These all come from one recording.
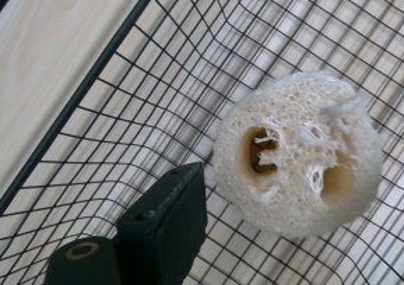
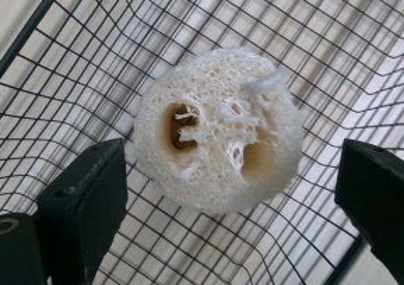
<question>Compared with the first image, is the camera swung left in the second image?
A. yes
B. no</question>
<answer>B. no</answer>
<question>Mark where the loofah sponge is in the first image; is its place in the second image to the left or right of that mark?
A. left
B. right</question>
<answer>A. left</answer>
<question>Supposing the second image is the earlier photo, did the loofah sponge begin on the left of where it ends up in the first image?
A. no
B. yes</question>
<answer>B. yes</answer>
